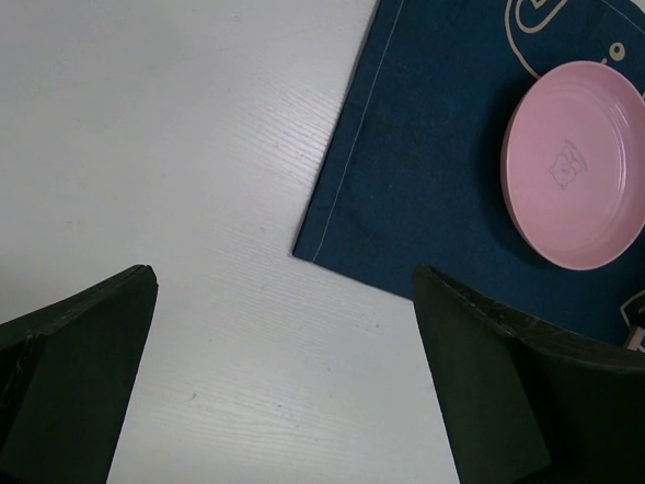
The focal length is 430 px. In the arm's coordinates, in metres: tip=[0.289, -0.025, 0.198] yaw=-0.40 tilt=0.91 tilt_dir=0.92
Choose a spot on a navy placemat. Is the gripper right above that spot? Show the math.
Navy placemat: at (465, 30)
Spot straight below the gripper: (216, 244)
Error right in the picture ≈ 0.224 m
Error up in the picture ≈ 0.190 m
Picture right, in the arm's axes = (cos(yaw), sin(yaw)) = (cos(-0.40), sin(-0.40)) = (0.921, -0.389)
Picture up, in the arm's axes = (-sin(yaw), cos(yaw)) = (0.389, 0.921)
Move = error right × picture right + error up × picture up = 0.224 × (0.921, -0.389) + 0.190 × (0.389, 0.921) = (0.280, 0.088) m
New position = tip + move = (0.289, -0.025) + (0.280, 0.088) = (0.569, 0.063) m
Length of the move = √(0.280² + 0.088²) = 0.294 m
Lined up (within 0.02 m)? 0.294 ≥ 0.02, so no
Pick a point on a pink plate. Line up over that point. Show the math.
Pink plate: at (575, 143)
Spot straight below the gripper: (216, 244)
Error right in the picture ≈ 0.357 m
Error up in the picture ≈ 0.093 m
Picture right, in the arm's axes = (cos(yaw), sin(yaw)) = (cos(-0.40), sin(-0.40)) = (0.921, -0.389)
Picture up, in the arm's axes = (-sin(yaw), cos(yaw)) = (0.389, 0.921)
Move = error right × picture right + error up × picture up = 0.357 × (0.921, -0.389) + 0.093 × (0.389, 0.921) = (0.365, -0.053) m
New position = tip + move = (0.289, -0.025) + (0.365, -0.053) = (0.654, -0.078) m
Length of the move = √(0.365² + (-0.053)²) = 0.369 m
Lined up to begin with (within 0.02 m)? 0.369 ≥ 0.02, so no
